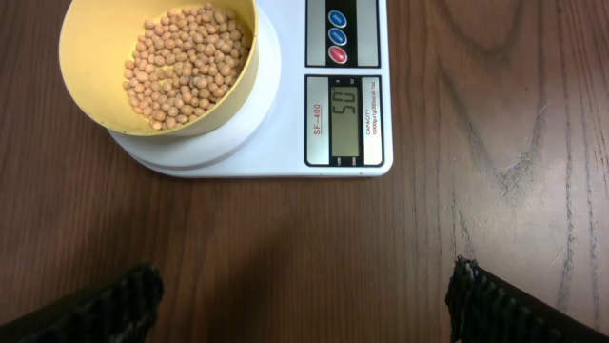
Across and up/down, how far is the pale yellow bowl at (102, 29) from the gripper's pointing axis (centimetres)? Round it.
Shift 13 centimetres left and 7 centimetres up.

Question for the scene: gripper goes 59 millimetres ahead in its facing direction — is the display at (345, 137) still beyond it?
Yes

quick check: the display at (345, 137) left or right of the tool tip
Looks like right.

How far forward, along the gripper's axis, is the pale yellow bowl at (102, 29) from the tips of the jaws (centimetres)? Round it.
14 centimetres or so.

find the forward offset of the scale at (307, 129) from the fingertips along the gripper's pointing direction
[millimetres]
Still 136 millimetres.

